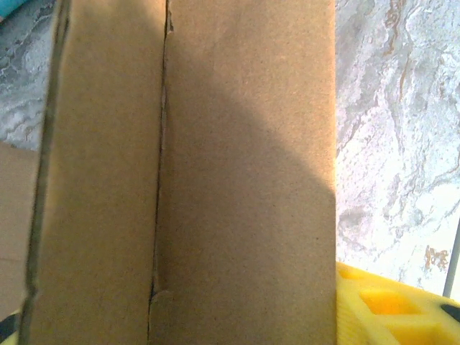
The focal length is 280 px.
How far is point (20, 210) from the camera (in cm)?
24.3
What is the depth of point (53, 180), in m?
0.043
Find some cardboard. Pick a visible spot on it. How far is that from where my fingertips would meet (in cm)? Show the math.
Where the fingertips would meet: pixel (237, 279), depth ≈ 9.3 cm
Cardboard: pixel (237, 100), depth ≈ 7.3 cm
Ahead = object depth − fingertip depth = 7.3 − 9.3 = -2.0 cm
Right of the fingertips ≈ 0.0 cm
Down from the fingertips ≈ -5.4 cm
Total distance = √(ahead² + right² + down²) = √((-2.0)² + 0.0² + (-5.4)²) = 5.8 cm
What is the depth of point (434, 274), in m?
0.215
